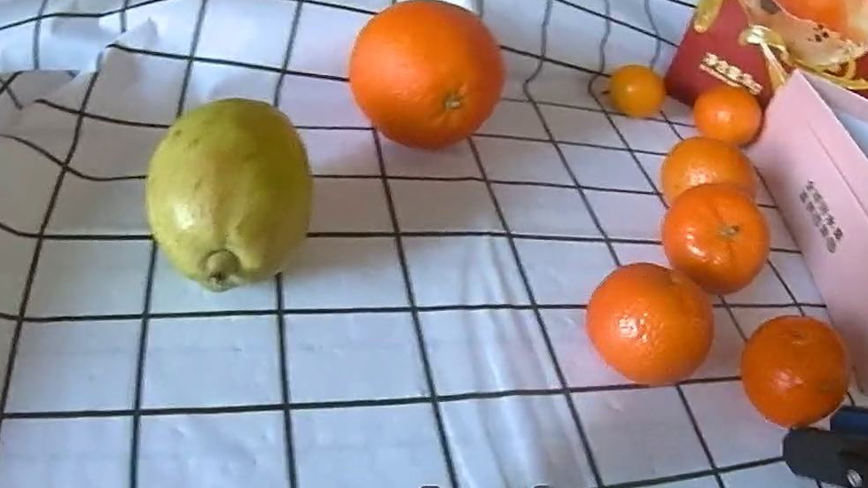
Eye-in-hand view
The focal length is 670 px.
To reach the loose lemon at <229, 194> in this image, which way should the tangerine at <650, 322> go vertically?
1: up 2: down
1: up
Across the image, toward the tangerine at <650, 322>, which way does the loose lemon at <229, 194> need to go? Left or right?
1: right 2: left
1: right
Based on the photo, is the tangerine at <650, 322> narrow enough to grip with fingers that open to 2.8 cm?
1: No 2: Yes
1: No
